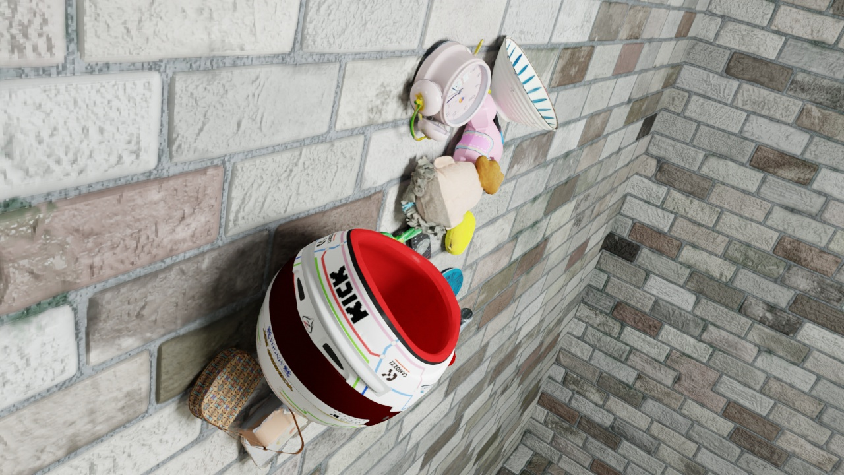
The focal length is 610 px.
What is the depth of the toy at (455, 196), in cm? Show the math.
Edges: (403, 192), (496, 192)
Physical span ≈ 14.7 cm
Apparent span = 496 - 403 = 93 px
Distance = focal length · physical span / apparent span = 610 · 14.7 / 93 = 96.4 cm
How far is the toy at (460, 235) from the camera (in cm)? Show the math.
Edges: (472, 212), (446, 251)
Physical span ≈ 9.2 cm
Apparent span = √((472 - 446)² + (251 - 212)²) = 47 px
Distance = focal length · physical span / apparent span = 610 · 9.2 / 47 = 119.4 cm
